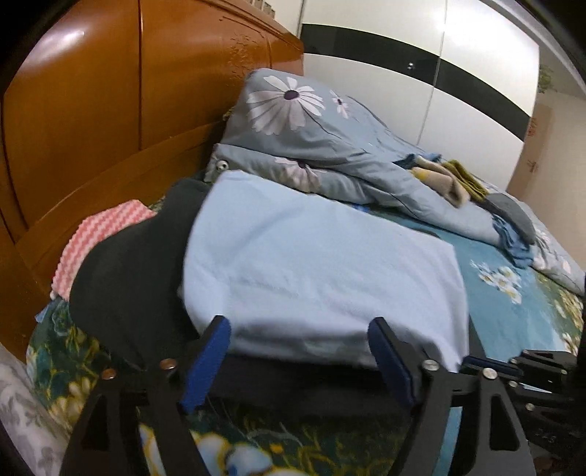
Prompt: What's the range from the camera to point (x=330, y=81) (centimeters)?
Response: 129.3 cm

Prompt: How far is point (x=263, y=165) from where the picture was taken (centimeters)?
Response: 46.1 cm

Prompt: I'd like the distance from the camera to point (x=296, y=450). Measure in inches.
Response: 5.5 in

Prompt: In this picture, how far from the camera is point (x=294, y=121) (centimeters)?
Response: 44.2 cm

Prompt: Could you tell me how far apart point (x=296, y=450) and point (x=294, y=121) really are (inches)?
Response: 22.0 in

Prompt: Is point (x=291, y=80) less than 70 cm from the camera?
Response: yep

